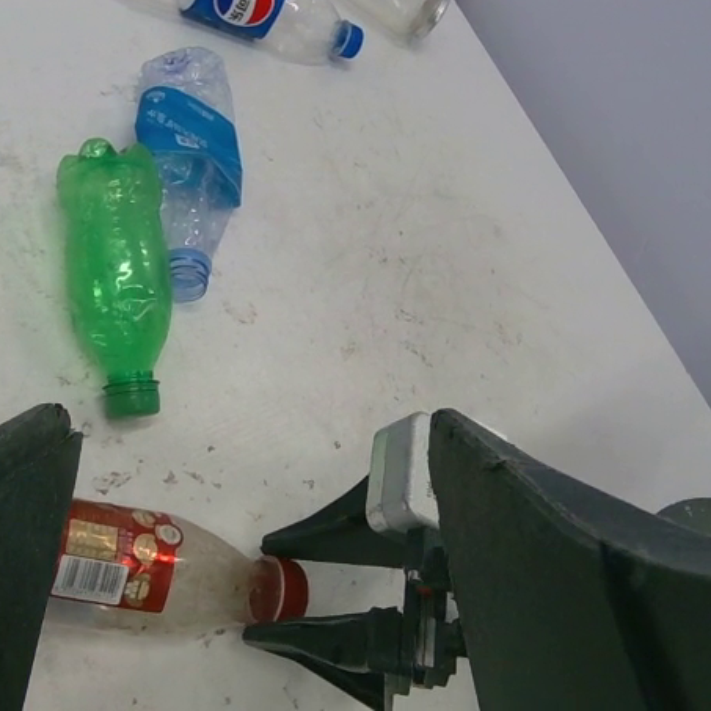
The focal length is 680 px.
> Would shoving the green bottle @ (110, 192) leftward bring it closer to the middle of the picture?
no
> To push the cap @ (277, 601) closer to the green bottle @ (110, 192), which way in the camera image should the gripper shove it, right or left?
left
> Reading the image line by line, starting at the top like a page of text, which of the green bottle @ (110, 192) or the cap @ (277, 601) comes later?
the cap
